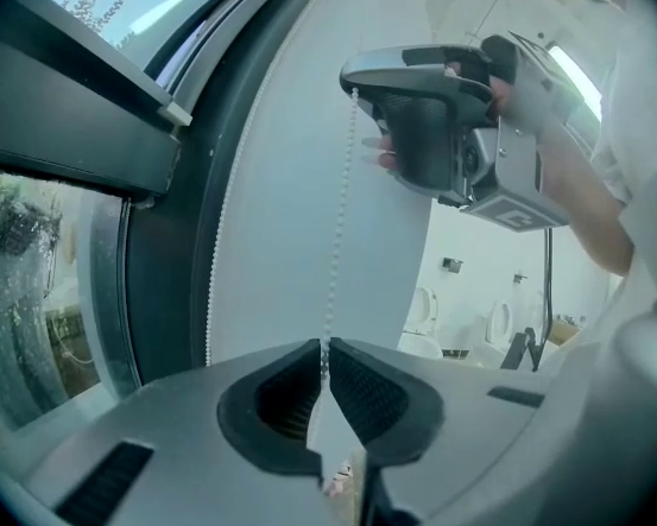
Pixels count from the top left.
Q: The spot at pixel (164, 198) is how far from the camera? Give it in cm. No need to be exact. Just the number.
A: 15
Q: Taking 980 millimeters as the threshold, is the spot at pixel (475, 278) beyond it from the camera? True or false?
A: true
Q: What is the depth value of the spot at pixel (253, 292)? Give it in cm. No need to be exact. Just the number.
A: 20
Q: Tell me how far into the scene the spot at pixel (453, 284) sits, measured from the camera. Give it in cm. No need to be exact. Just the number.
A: 163
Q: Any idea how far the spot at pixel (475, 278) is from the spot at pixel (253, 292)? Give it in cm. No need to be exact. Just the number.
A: 217
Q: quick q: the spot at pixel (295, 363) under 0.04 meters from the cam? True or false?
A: false
